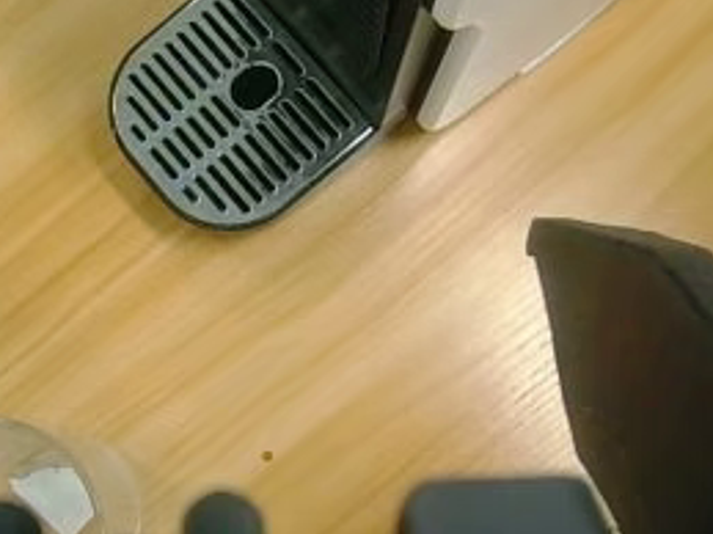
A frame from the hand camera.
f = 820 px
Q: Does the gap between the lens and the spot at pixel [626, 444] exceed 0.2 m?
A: nope
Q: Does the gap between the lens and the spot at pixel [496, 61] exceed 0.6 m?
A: nope
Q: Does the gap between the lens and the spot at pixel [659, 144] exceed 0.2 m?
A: yep
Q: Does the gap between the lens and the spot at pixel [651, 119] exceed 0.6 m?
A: nope
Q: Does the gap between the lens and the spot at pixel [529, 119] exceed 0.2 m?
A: yep
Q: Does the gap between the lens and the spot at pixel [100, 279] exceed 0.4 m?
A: nope
